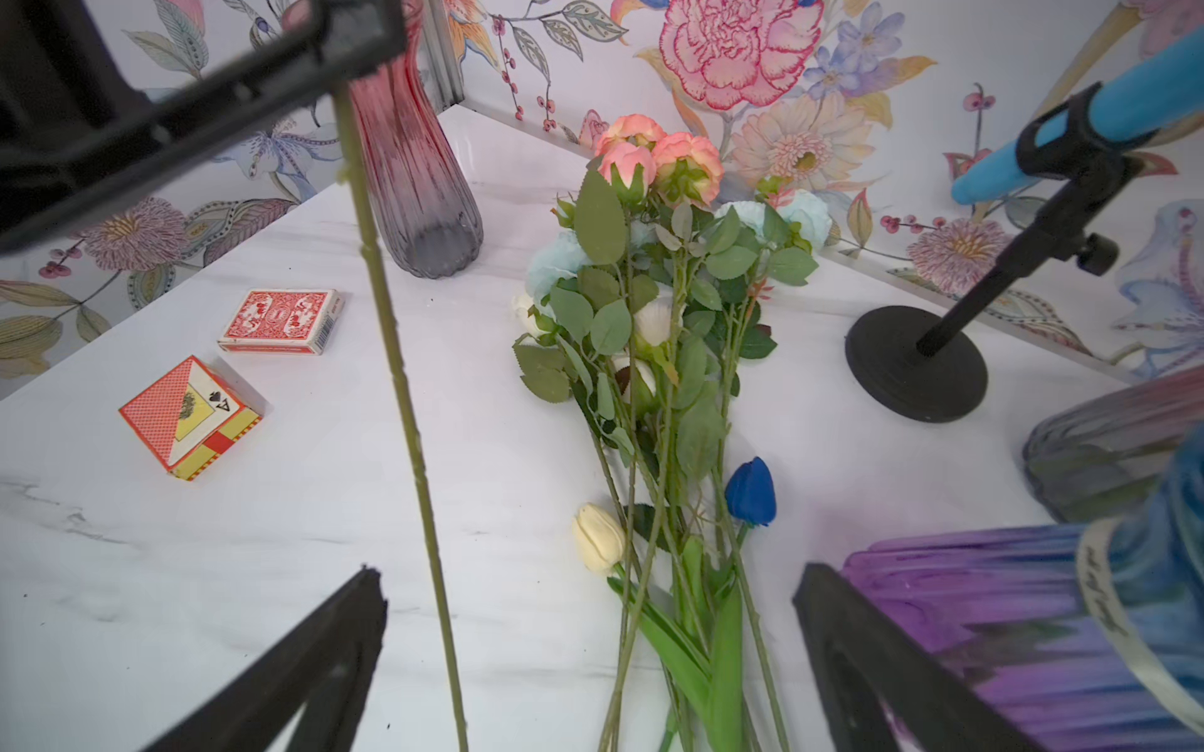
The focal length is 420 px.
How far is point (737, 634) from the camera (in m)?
0.256
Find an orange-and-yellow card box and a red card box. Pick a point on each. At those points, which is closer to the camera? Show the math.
Orange-and-yellow card box: at (189, 418), depth ≈ 35.2 cm
Red card box: at (280, 321), depth ≈ 40.9 cm
Depths: 35.2 < 40.9
Closer: orange-and-yellow card box
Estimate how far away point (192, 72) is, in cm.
45.0
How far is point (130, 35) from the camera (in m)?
0.405
